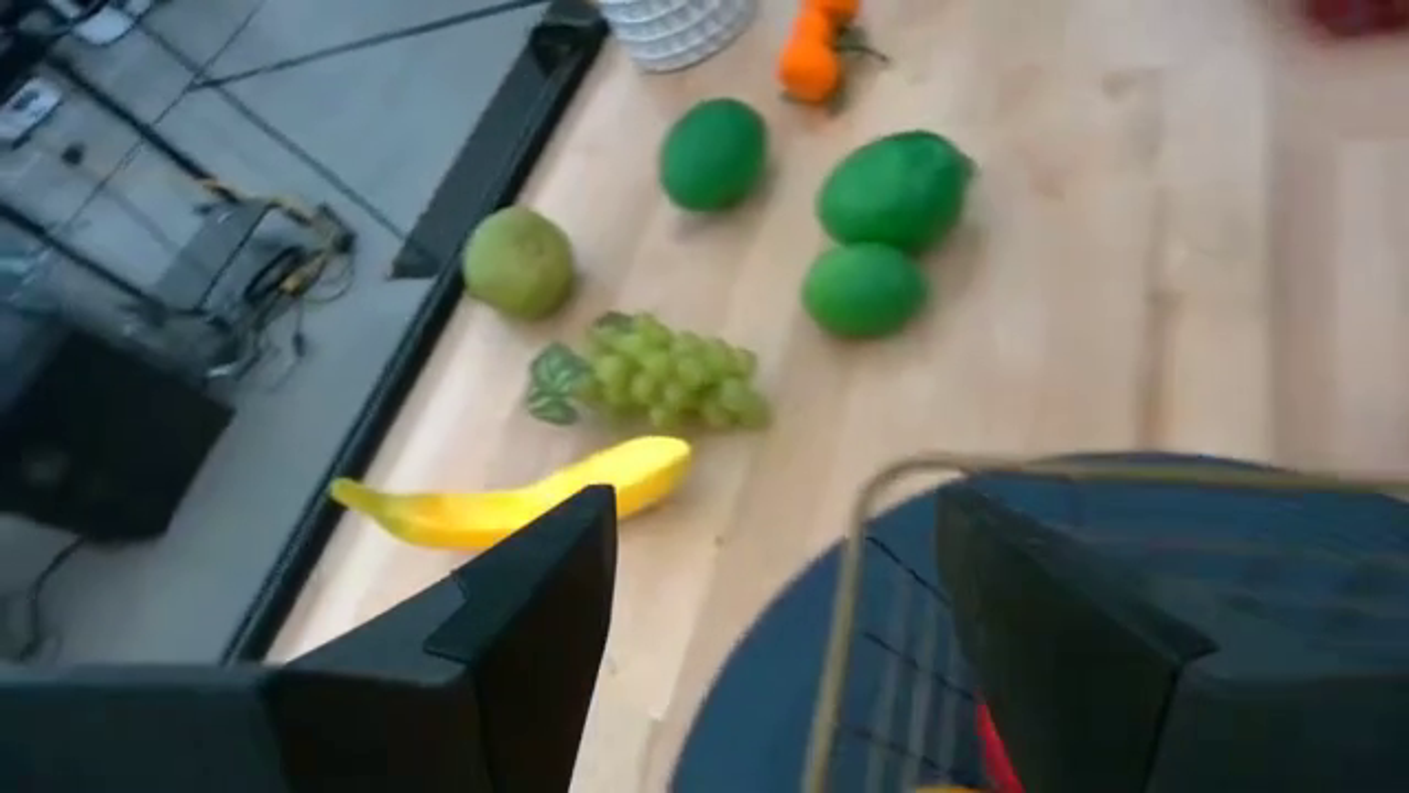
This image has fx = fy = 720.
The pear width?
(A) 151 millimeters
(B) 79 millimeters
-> (B) 79 millimeters
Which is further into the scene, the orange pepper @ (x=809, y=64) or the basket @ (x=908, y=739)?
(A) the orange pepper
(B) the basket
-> (A) the orange pepper
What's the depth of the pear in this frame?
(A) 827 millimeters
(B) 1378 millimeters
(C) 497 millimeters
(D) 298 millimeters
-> (C) 497 millimeters
